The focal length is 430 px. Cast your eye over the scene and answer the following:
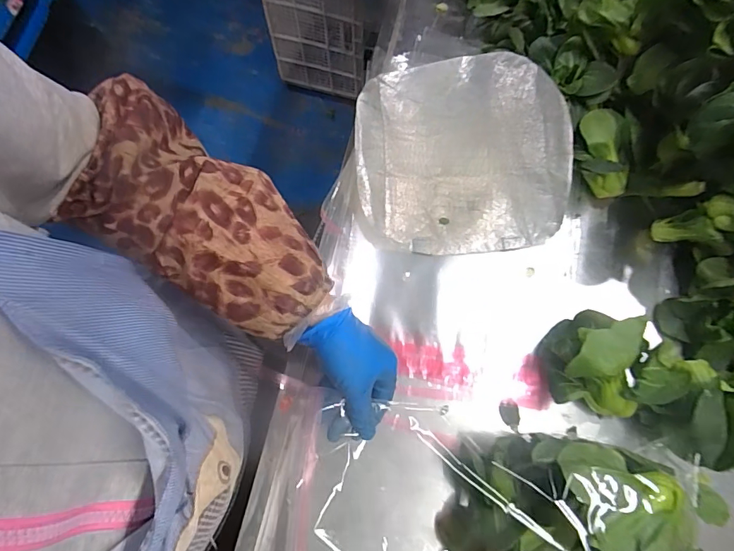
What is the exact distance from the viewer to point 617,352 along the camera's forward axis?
1.285ft

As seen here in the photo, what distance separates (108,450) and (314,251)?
19.2cm

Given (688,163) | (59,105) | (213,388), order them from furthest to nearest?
(688,163), (213,388), (59,105)

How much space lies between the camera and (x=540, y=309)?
48.4 cm

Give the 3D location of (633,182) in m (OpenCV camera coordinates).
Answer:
(0.305, -0.106, 0.493)

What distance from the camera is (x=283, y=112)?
1.54m

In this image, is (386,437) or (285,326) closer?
(285,326)

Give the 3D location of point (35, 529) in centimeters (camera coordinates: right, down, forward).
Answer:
(-13.4, 10.3, 17.5)

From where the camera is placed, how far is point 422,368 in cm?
45.5

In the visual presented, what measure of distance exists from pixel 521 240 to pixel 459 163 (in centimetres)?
12.1

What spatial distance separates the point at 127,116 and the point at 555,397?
43.7cm

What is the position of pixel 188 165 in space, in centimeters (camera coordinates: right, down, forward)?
(-12.9, -7.9, 31.1)

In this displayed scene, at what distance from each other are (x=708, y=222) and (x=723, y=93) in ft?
0.43

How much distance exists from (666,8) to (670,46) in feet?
0.13

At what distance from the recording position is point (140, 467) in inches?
9.12

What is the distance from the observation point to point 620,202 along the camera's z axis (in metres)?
0.53

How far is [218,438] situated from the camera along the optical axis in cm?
34.4

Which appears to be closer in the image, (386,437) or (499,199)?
(386,437)

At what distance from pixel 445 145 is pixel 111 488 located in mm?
480

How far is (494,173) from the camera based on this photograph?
526mm

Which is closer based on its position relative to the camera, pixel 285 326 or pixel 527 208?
pixel 285 326

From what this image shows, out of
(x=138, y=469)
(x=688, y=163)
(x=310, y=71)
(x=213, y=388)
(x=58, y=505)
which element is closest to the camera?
(x=58, y=505)

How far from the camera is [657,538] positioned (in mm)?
325
